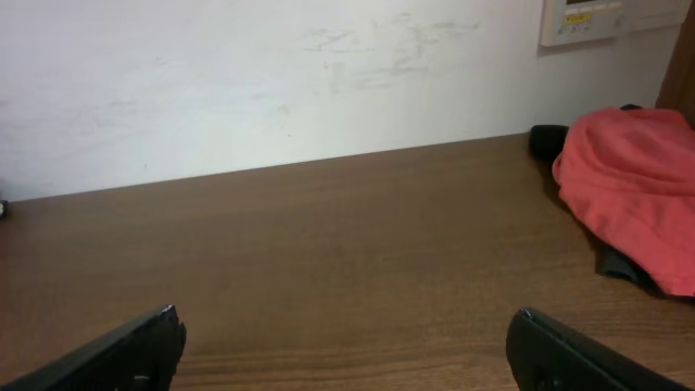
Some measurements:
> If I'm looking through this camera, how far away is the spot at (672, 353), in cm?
24.7 cm
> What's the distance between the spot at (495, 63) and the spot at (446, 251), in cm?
34.2 cm
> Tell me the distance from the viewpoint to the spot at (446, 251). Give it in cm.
37.2 cm
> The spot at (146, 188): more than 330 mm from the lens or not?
yes
